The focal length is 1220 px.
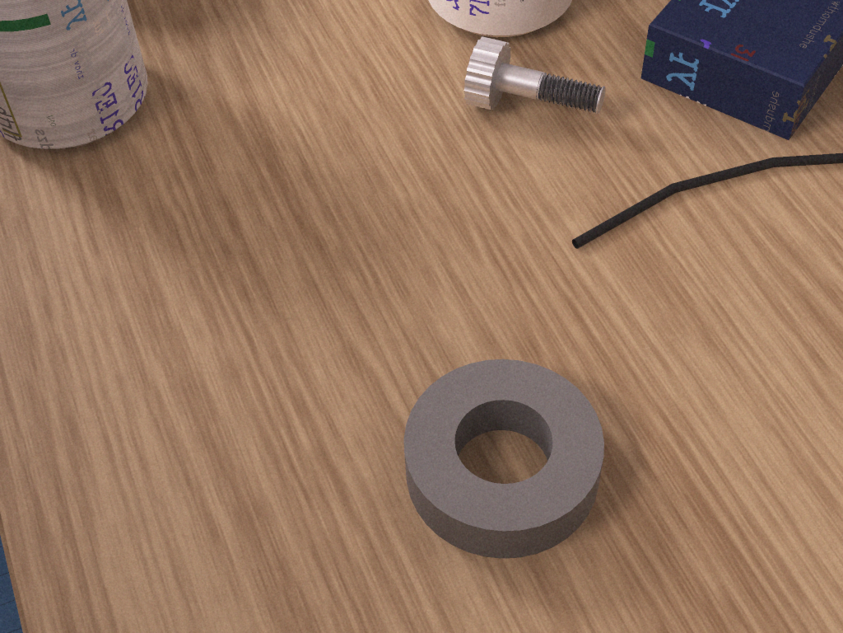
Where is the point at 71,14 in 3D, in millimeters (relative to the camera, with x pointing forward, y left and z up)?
(463, 132, 114)

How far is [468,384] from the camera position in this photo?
0.41 meters

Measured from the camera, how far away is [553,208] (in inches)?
19.18

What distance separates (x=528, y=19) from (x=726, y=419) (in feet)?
0.69

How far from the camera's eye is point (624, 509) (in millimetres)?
405

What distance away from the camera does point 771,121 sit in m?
0.50

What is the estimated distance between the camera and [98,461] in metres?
0.42

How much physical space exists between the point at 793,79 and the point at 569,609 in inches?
9.17

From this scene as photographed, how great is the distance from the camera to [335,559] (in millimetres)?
398

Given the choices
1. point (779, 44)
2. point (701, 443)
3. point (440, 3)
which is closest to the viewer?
point (701, 443)

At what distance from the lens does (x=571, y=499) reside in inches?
15.23

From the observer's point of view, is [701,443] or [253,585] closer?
[253,585]

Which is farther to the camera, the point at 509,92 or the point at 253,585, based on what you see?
the point at 509,92

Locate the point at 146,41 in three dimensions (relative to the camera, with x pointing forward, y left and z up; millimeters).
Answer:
(556, 125, 125)

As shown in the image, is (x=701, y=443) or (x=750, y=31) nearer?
(x=701, y=443)

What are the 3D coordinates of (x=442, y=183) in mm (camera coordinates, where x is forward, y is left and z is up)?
(497, -9, 54)

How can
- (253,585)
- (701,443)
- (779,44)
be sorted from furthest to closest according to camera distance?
(779,44) > (701,443) > (253,585)

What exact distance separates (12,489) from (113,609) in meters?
0.06

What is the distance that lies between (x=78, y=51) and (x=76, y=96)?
0.02m

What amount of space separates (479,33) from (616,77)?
6.4 centimetres

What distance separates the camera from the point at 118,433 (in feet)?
1.41

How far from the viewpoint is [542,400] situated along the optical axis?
41.0 centimetres

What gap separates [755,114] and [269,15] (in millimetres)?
223
